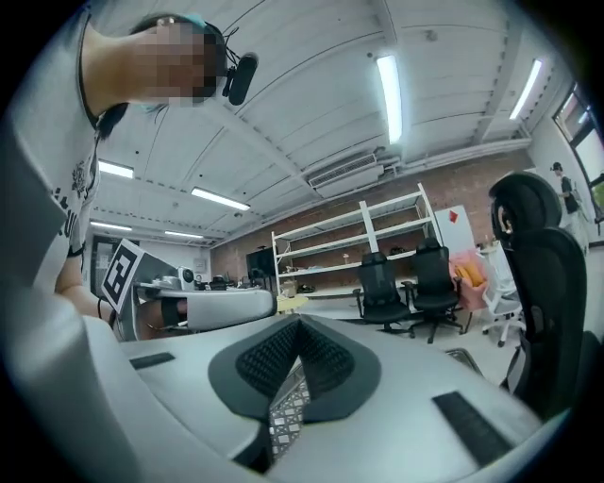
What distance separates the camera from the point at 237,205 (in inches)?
92.99

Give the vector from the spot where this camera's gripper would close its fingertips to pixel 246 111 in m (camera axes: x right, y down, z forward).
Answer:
(-0.591, -1.436, 1.060)

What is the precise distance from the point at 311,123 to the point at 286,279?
266.5 centimetres

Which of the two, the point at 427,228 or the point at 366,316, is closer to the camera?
the point at 366,316

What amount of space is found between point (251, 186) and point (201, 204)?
4.020ft

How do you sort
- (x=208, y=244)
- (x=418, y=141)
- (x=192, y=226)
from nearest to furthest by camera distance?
(x=418, y=141), (x=192, y=226), (x=208, y=244)

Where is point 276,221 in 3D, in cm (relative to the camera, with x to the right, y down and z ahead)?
(-63.6, -47.1, 351.4)

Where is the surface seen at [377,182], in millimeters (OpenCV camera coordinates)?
(1382, -1052, 2326)

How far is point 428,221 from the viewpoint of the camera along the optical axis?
1.540 meters

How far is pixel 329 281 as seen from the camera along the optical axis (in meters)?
2.582

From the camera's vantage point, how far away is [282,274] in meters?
2.649

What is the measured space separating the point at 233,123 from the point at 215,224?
3155mm

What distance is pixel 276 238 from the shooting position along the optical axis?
2777 mm

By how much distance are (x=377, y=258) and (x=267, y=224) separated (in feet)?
9.243

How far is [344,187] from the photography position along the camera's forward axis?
2.471 m

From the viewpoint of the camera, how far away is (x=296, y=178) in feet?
7.339

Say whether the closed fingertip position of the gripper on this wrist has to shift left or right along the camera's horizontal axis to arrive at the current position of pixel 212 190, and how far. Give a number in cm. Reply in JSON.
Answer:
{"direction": "left", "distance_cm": 162.8}

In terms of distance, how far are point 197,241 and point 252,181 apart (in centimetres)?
352.5

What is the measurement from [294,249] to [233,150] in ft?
7.221

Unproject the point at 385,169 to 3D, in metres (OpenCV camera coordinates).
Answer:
(1.386, -1.180, 2.037)

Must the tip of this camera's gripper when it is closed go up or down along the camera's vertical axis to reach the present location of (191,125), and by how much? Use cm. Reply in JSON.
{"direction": "up", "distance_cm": 132.3}

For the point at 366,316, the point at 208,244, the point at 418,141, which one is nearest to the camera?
the point at 366,316

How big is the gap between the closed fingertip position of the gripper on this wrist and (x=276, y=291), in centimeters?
315.9

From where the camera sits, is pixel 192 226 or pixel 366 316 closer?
pixel 366 316

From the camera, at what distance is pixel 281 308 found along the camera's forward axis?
1.102m

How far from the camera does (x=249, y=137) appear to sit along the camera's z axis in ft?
4.428

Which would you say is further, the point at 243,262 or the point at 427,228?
the point at 243,262
